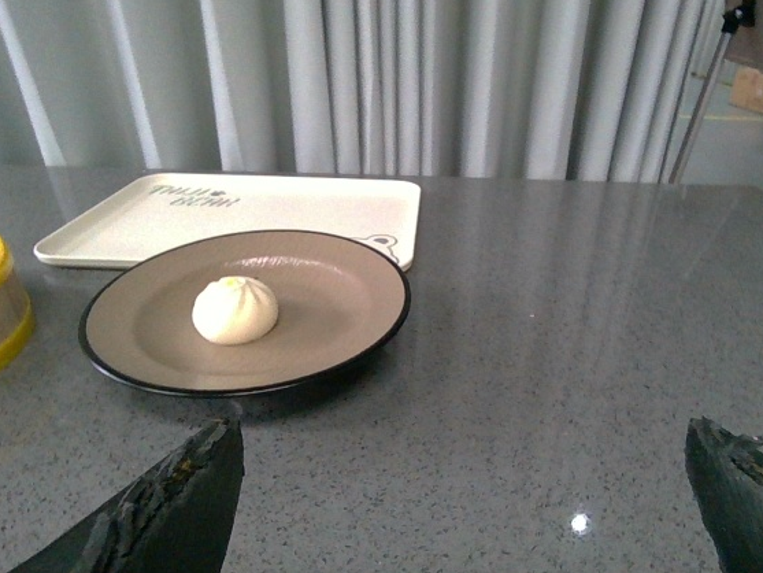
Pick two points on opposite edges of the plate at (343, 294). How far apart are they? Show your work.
Physical size ≈ 20.5 cm
Edge pixels: (80, 334), (408, 293)
Size in pixels = √((408 − 80)² + (334 − 293)²) = 331 px
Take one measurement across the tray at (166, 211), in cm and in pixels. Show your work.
Physical size ≈ 34.6 cm
Edge pixels: (73, 220), (417, 221)
Size in pixels = √((417 − 73)² + (221 − 220)²) = 344 px
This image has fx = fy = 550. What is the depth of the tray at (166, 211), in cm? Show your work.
Distance = focal length × physical size ÷ size in pixels = 550 × 34.6 ÷ 344 = 55.3 cm
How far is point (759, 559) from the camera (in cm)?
8.1
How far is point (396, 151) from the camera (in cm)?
75.8
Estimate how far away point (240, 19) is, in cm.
69.5
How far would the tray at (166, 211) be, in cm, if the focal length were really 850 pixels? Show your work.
Distance = focal length × physical size ÷ size in pixels = 850 × 34.6 ÷ 344 = 85.5 cm
